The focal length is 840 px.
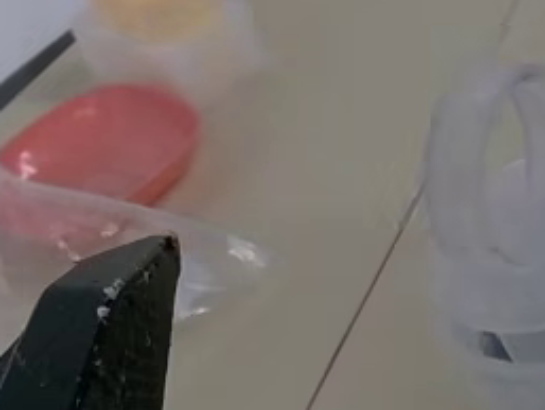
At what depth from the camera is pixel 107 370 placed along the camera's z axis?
71mm

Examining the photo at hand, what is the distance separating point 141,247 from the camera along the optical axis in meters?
0.097

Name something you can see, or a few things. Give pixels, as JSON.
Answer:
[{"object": "plunger ring", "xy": [512, 139]}]

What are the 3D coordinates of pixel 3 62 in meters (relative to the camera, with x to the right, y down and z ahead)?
(-0.261, -0.138, 0.814)

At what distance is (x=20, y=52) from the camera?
0.829 metres

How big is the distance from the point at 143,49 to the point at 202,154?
0.270 ft

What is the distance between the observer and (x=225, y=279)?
1.357 ft

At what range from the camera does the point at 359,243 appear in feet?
1.408

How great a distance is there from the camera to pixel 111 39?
58.0 centimetres

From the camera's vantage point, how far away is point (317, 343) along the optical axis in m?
0.389

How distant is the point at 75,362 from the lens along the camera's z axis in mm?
69

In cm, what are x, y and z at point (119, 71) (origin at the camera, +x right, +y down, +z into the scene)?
(-10.9, -9.6, 59.9)
